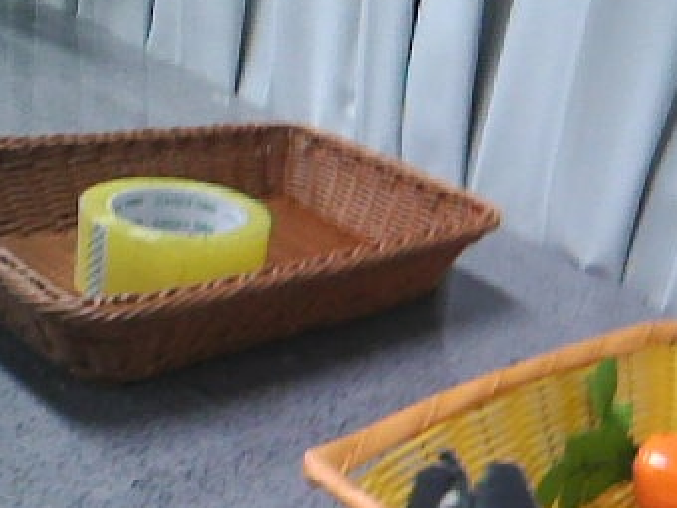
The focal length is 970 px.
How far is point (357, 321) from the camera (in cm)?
63.6
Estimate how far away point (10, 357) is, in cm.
51.8
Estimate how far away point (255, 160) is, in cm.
77.2
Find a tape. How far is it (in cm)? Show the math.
Location: (154, 234)
Opposite edges: (78, 236), (267, 236)
Span in the image = 267 - 78 = 189 px
Real span ≈ 10.4 cm
Depth = focal length · real span / span in the image = 970 · 10.4 / 189 = 53.4 cm
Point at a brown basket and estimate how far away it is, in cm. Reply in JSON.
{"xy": [12, 188], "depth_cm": 62.9}
